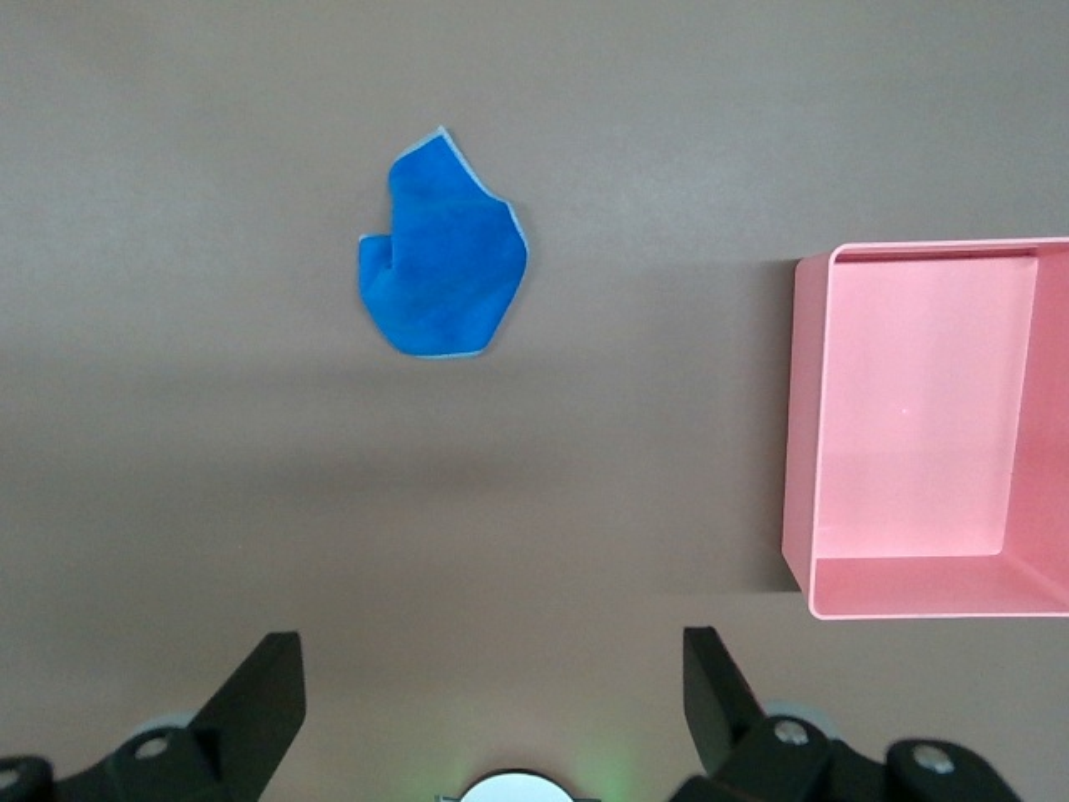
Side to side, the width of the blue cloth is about 123 millimetres.
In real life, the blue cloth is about 174 millimetres long.
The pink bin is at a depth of 641 millimetres.
